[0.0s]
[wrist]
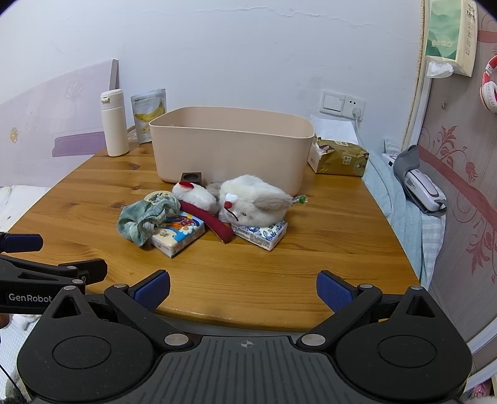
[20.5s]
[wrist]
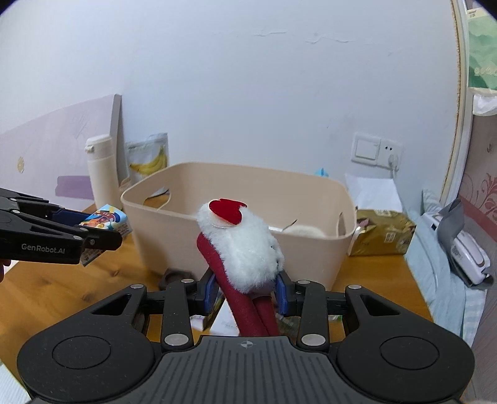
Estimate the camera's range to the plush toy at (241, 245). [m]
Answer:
0.115 m
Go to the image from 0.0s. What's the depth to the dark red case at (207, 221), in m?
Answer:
0.304 m
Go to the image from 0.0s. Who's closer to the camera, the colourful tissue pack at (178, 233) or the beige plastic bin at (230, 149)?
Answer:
The colourful tissue pack
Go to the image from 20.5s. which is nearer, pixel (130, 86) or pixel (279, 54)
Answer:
Pixel (279, 54)
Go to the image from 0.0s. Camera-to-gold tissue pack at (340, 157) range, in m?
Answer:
0.477 m
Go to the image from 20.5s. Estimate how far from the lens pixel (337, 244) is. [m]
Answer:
0.204 m
